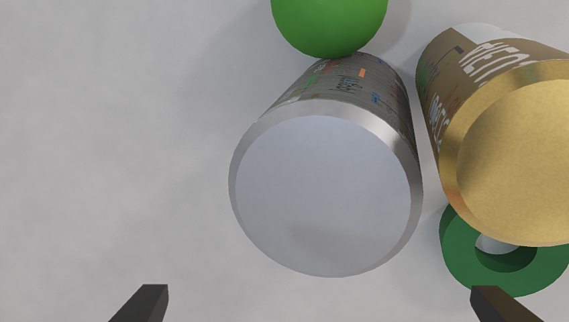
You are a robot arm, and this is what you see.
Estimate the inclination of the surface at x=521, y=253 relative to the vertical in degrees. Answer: 0
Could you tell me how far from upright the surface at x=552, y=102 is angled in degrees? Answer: 90
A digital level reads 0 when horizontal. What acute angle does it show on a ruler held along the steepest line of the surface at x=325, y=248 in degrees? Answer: 0
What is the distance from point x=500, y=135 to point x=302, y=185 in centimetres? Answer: 6
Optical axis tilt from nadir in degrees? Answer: 25
